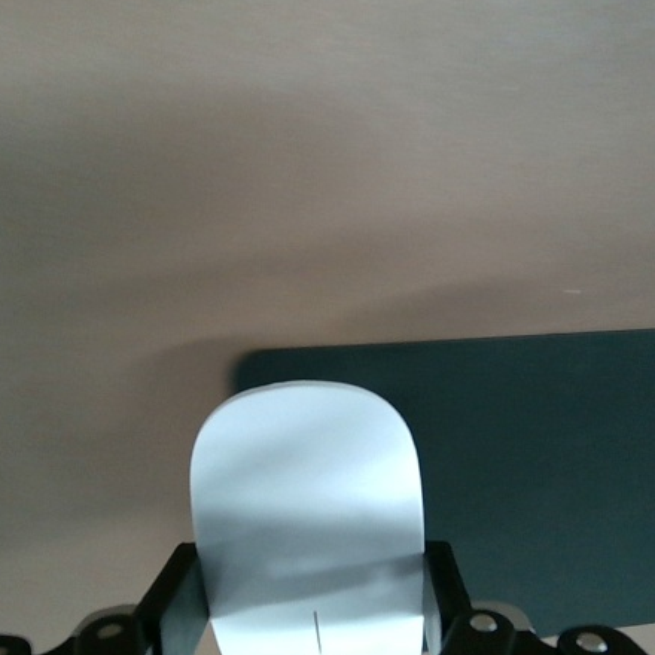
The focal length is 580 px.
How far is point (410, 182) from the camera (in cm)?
18.3
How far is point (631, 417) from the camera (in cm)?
23.2
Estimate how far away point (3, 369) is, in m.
0.190
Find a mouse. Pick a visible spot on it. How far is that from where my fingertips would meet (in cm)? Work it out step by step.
Where the fingertips would meet: at (315, 568), depth ≈ 16.4 cm
Mouse: at (304, 529), depth ≈ 15.1 cm
Forward = object depth − fingertip depth = 15.1 − 16.4 = -1.3 cm
Right of the fingertips ≈ -0.2 cm
Down from the fingertips ≈ -1.5 cm
Distance = √(forward² + right² + down²) = √((-1.3)² + (-0.2)² + (-1.5)²) = 2.0 cm
